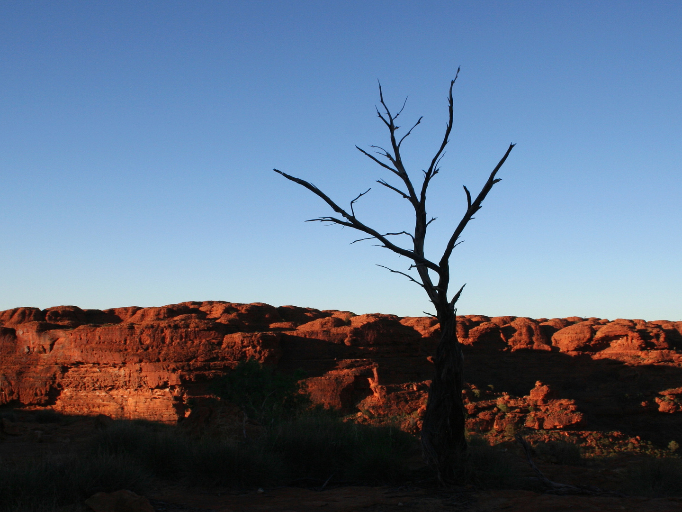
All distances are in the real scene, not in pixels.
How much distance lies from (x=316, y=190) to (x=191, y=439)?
5.79 metres

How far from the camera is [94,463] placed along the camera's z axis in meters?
6.59

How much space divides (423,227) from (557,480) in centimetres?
428

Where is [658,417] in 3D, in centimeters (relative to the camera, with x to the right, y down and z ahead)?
(1448, 735, 2489)

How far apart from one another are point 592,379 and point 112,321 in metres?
28.3

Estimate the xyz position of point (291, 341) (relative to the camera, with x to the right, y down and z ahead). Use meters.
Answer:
(-2.42, 4.17, 26.91)

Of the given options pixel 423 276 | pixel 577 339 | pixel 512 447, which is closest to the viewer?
pixel 423 276

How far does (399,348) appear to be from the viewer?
1082 inches

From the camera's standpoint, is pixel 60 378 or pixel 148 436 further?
pixel 60 378

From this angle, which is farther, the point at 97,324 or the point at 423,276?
the point at 97,324

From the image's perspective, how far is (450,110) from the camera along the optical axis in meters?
7.90

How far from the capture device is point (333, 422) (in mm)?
9399

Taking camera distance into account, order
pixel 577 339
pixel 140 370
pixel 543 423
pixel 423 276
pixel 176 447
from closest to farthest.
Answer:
1. pixel 423 276
2. pixel 176 447
3. pixel 543 423
4. pixel 140 370
5. pixel 577 339

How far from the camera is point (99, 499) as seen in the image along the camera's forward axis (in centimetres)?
574

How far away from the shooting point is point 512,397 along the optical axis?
81.1 feet

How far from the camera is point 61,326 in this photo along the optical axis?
2953cm

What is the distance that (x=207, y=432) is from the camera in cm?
1059

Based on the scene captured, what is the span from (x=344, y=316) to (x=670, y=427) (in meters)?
19.9

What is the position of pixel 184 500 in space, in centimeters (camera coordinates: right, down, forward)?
(-194, 303, 682)

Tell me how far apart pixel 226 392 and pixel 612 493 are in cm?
930

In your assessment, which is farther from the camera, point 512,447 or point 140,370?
point 140,370

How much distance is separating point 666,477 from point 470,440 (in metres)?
2.98

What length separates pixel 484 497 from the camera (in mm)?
6692
